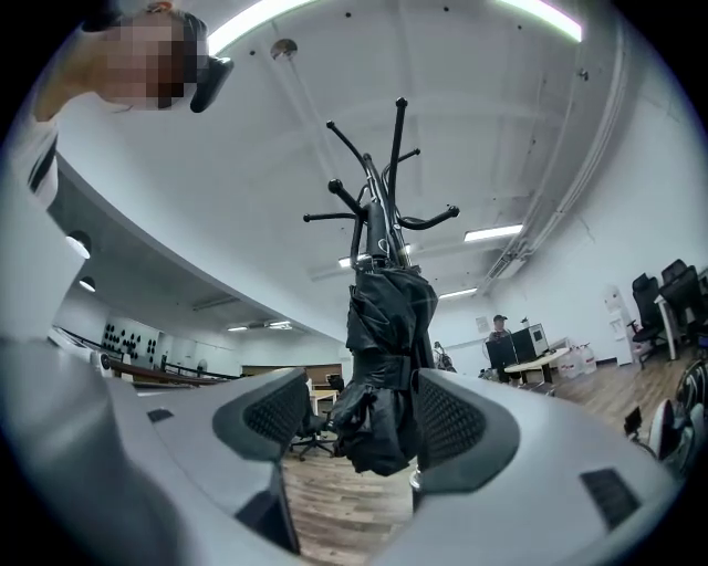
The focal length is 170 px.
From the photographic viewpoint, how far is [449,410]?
0.07 meters

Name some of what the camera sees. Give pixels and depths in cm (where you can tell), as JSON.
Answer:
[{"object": "coat rack", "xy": [395, 166]}, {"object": "umbrella", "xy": [382, 365], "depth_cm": 16.1}]

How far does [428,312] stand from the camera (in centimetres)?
16.8

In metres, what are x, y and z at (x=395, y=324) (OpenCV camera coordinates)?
(0.040, 0.042, 0.162)

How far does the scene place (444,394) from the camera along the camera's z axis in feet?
0.23

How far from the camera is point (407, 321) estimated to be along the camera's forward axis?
0.16 meters

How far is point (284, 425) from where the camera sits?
0.07 meters

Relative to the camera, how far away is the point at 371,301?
0.17 metres

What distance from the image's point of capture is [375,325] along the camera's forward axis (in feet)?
0.54

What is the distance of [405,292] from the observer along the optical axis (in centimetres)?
17.1
